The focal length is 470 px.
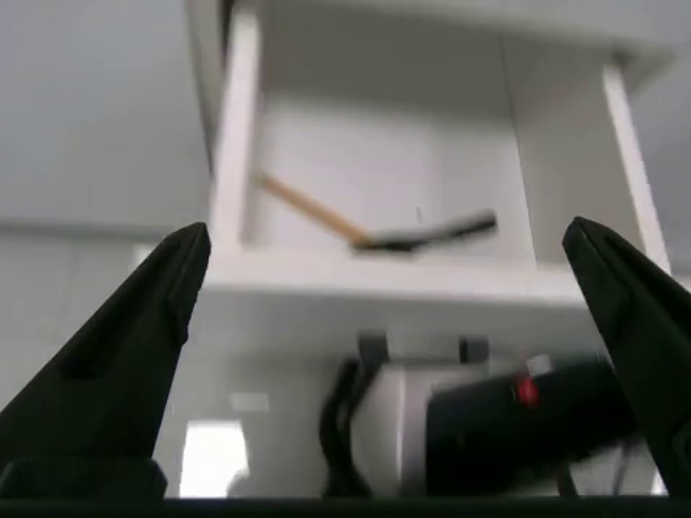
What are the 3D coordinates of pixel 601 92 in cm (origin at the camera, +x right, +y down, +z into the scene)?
(22.0, -14.4, 39.9)

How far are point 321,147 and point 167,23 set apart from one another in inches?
7.89

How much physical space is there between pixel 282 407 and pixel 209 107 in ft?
1.607

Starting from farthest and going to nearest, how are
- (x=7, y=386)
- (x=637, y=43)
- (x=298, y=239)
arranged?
(x=7, y=386), (x=298, y=239), (x=637, y=43)

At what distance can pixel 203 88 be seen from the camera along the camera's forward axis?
377mm

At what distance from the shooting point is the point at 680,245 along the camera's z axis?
2.304ft

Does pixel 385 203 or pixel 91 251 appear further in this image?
pixel 91 251

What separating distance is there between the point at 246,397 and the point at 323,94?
18.05 inches

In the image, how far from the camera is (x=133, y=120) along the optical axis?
412 millimetres

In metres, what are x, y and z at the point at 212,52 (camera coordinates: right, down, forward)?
(-0.097, -0.150, 0.342)

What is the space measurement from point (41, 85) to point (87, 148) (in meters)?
0.088

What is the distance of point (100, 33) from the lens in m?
0.324

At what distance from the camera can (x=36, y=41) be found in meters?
0.330

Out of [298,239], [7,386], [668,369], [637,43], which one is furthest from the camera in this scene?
[7,386]

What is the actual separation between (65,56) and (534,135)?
17.07 inches

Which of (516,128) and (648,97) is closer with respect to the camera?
(648,97)

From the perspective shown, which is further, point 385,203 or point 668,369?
point 385,203

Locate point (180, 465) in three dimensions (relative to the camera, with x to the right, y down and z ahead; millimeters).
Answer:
(-248, 310, 698)

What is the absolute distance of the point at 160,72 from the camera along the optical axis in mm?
360

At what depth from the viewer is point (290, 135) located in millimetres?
483

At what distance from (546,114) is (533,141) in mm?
32

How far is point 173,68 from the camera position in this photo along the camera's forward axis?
0.356 meters

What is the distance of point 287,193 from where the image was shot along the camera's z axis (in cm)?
45.9
